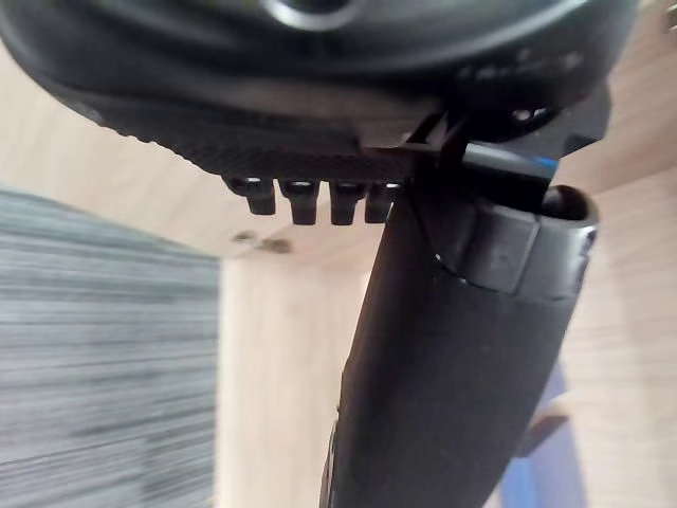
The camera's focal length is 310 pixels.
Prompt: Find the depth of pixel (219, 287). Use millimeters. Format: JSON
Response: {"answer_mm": 668}

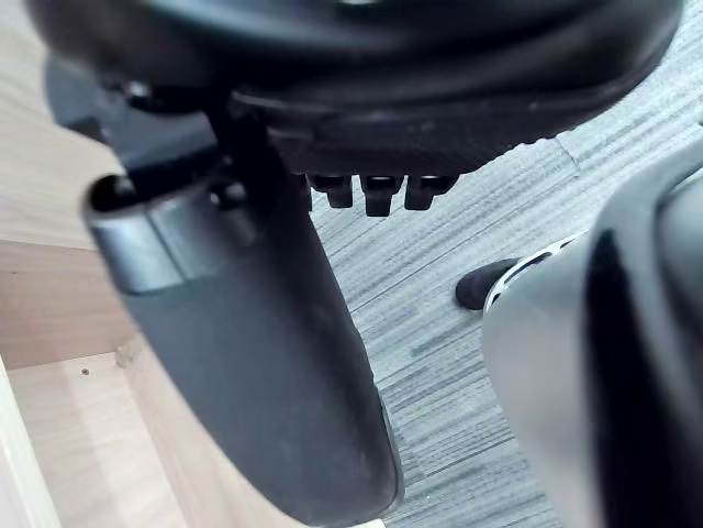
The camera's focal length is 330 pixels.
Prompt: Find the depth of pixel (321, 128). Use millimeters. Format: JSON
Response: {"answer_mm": 52}

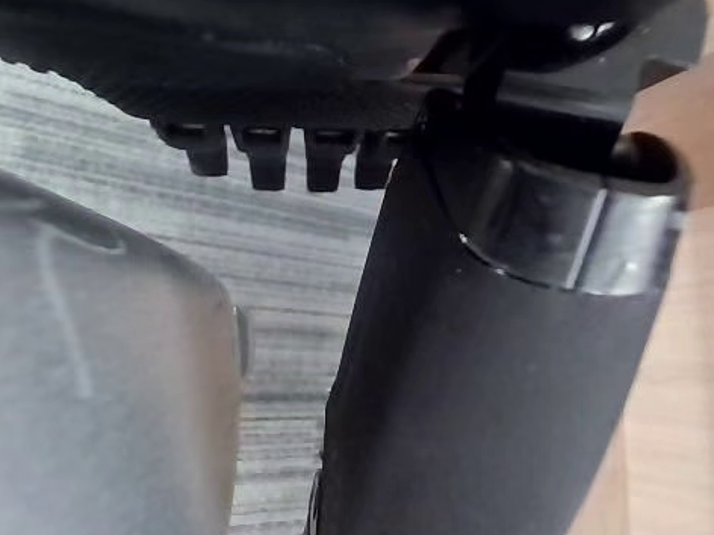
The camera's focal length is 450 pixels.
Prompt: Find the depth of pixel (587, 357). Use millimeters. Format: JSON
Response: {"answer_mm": 47}

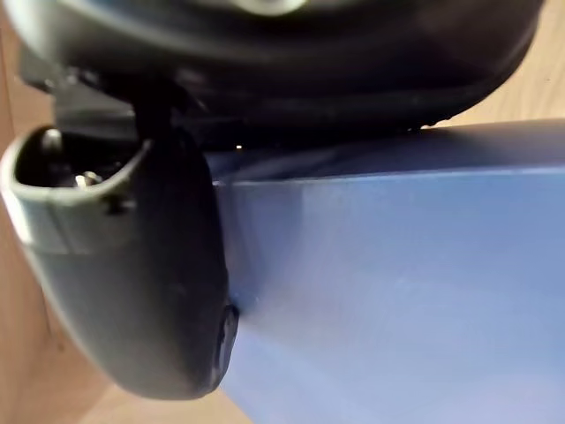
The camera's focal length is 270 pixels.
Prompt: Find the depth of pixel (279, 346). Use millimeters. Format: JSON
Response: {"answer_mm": 82}

